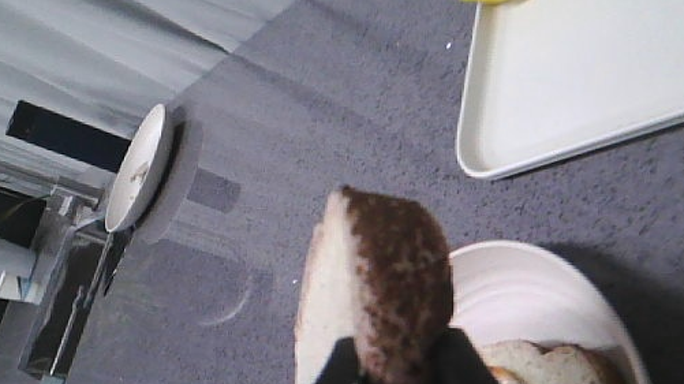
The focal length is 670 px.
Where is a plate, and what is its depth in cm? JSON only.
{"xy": [145, 160], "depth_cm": 108.9}
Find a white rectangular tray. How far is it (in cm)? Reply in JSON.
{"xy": [681, 4], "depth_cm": 30.7}
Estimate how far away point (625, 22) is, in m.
0.33
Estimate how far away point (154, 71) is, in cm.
109.5
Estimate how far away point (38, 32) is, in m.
1.04
